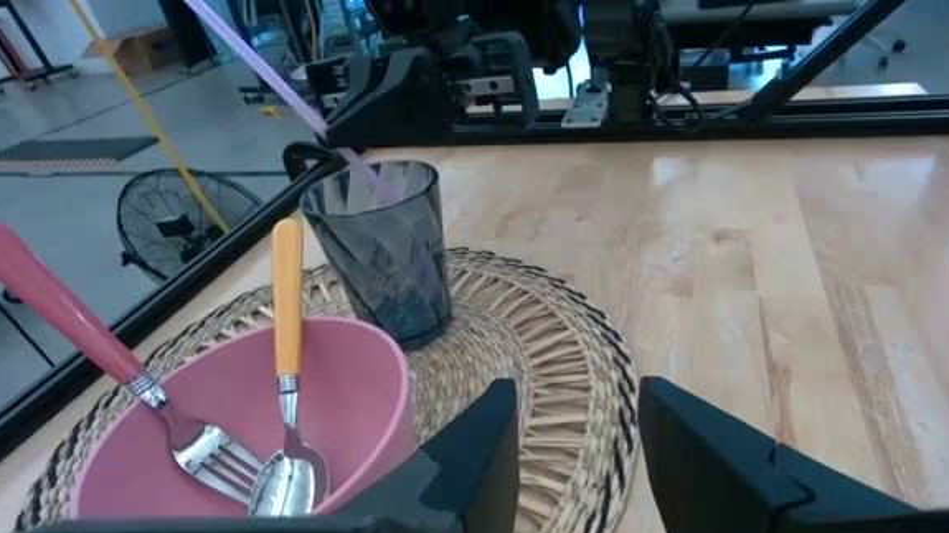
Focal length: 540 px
gripper centering move for the red-handled fork: 18cm left, 12cm down
left or right from the jaws to the orange handle at <288, 228>: left
the red handle at <20, 271> L/R of the jaws: left
TCP to the orange handle at <288, 228> along tool axis: 21cm
the cup lateral displacement relative to the gripper: 10cm left
